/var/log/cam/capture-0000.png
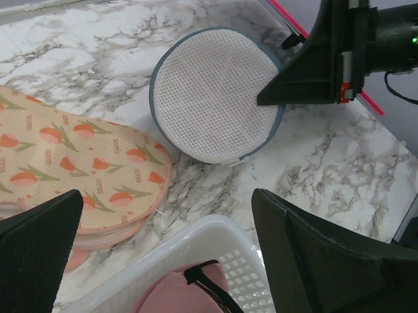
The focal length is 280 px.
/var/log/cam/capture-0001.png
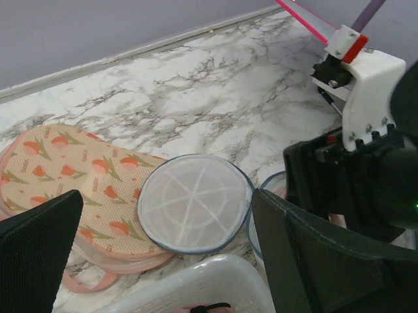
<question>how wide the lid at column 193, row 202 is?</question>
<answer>15.5 centimetres</answer>
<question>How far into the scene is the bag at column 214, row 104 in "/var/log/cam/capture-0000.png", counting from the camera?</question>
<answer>34.8 centimetres</answer>
